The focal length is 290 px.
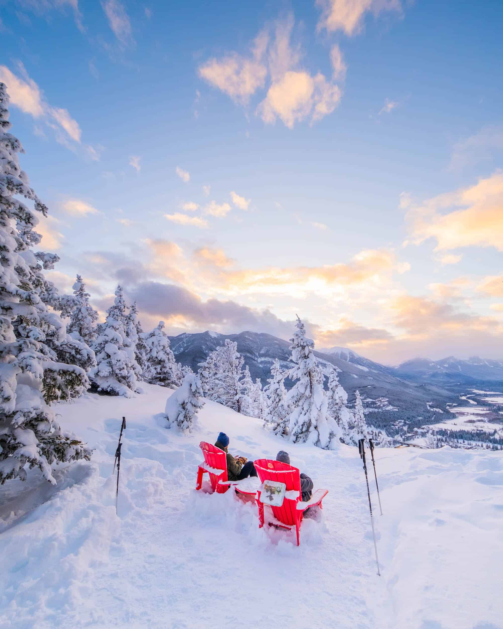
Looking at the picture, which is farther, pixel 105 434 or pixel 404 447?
pixel 404 447

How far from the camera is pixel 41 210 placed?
6859 mm

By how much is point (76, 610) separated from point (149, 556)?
4.56 ft

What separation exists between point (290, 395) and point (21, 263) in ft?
54.7

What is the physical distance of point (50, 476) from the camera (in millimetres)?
5496

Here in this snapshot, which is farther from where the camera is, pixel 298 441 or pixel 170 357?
pixel 170 357

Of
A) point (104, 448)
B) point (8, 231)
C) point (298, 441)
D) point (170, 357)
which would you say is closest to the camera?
point (8, 231)

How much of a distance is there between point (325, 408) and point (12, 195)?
59.4ft

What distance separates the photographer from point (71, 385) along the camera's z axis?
6465 millimetres

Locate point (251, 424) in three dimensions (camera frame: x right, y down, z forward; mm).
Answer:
(-9, 7832, 20422)

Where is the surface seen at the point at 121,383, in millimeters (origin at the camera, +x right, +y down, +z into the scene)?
(-9157, 4822, 20141)

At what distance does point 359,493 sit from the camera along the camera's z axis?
322 inches

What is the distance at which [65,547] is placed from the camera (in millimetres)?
4680

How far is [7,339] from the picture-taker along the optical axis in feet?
19.5

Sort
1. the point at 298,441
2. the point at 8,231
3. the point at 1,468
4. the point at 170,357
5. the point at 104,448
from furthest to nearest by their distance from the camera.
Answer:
the point at 170,357, the point at 298,441, the point at 104,448, the point at 8,231, the point at 1,468

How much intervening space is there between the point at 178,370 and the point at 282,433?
22940mm

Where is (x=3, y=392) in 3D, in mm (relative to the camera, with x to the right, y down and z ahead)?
(-4352, 1364, 5031)

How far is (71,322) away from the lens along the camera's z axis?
23984mm

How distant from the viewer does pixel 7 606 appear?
3.55m

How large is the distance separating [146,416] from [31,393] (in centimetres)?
906

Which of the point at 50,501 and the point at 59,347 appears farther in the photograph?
the point at 59,347

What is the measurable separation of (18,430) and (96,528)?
2.32m

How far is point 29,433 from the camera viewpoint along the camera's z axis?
545 centimetres
